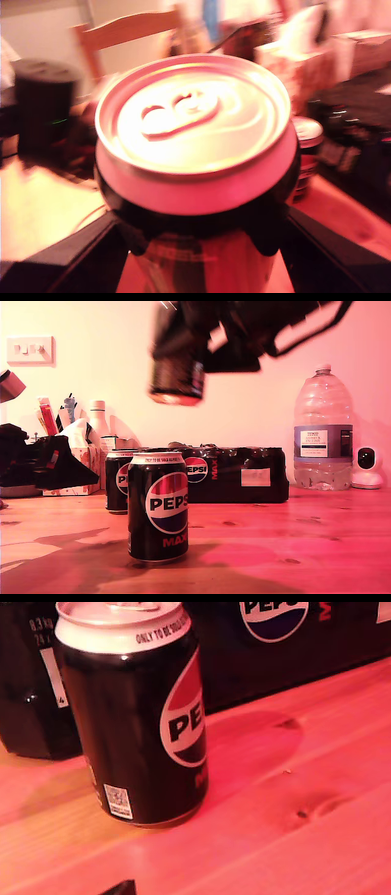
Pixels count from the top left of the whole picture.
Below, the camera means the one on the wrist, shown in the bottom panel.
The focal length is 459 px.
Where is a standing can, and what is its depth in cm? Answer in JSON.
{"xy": [131, 709], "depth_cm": 20.3}
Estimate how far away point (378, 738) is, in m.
0.325
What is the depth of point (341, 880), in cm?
23.1
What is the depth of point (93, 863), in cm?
23.8
